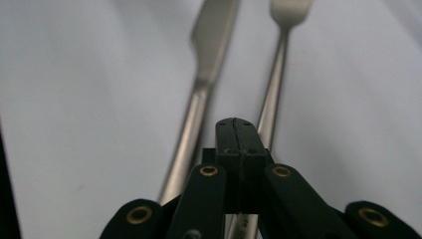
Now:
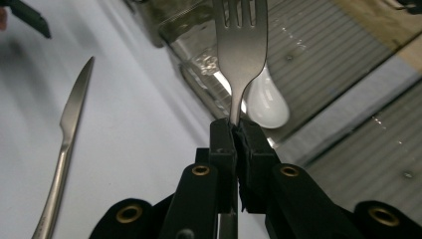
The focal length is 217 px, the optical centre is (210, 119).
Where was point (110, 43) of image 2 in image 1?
out of view
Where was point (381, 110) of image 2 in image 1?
out of view
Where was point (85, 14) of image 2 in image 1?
out of view
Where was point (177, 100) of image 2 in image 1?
out of view
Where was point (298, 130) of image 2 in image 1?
out of view
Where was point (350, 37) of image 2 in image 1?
out of view
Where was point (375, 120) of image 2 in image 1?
out of view
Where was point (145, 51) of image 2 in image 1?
out of view
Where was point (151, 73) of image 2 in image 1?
out of view
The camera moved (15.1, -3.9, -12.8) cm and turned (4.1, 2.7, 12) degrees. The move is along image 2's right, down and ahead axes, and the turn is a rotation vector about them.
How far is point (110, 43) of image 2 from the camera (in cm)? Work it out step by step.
Match in image 1: out of view, so can't triangulate
Depth: about 29.3 cm
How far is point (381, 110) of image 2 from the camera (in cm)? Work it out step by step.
Match in image 1: out of view, so can't triangulate
Depth: about 24.4 cm
